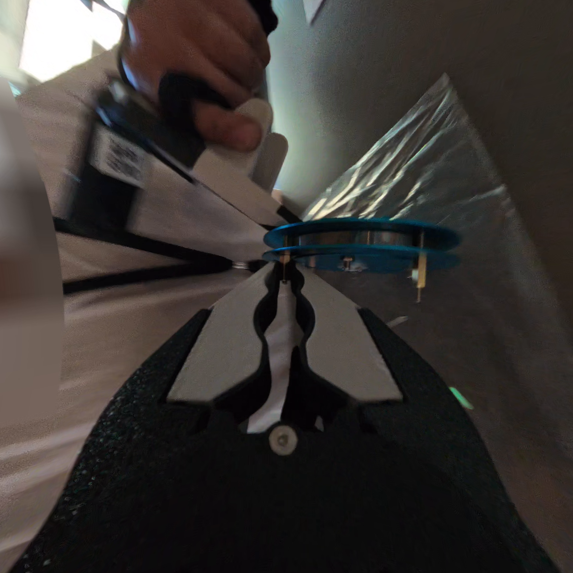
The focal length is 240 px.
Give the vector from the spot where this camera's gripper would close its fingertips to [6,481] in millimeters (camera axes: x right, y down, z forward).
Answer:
(-205, 159, 25)

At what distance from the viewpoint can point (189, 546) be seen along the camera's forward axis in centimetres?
3.8

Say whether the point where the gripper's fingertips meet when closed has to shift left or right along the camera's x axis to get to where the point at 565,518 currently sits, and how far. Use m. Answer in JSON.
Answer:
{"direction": "right", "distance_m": 0.142}

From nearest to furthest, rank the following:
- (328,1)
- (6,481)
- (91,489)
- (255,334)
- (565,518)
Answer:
(91,489) < (255,334) < (565,518) < (6,481) < (328,1)

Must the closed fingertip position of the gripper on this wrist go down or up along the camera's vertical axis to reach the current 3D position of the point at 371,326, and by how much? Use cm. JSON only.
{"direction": "down", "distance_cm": 2.9}

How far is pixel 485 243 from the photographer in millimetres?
152

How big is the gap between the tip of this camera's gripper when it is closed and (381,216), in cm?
11.5

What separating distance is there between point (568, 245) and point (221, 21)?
0.23 m

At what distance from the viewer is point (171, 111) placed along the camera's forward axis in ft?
0.42

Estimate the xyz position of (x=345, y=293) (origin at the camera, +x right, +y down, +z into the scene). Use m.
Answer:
(0.060, 0.007, 0.245)

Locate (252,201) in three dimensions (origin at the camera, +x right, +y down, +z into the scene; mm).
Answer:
(-19, -47, 134)

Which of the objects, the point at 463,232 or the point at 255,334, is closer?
the point at 255,334

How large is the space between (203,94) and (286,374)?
0.28m

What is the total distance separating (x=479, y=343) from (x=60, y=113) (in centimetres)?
39.4

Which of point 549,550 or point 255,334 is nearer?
point 255,334

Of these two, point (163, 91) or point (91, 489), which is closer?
point (91, 489)

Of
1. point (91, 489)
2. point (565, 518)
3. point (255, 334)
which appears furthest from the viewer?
point (565, 518)

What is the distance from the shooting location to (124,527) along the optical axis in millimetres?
40

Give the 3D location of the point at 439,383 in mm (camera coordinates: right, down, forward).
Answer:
(43, 27, 67)

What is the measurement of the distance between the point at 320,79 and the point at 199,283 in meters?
0.28

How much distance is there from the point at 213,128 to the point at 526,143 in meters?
0.18

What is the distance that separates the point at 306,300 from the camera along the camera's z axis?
99 millimetres

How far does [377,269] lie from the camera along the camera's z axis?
15.7cm

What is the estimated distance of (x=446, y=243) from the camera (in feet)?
0.41

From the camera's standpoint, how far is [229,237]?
30.0 centimetres

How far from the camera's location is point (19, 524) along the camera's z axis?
0.582ft

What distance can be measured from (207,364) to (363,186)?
0.22m
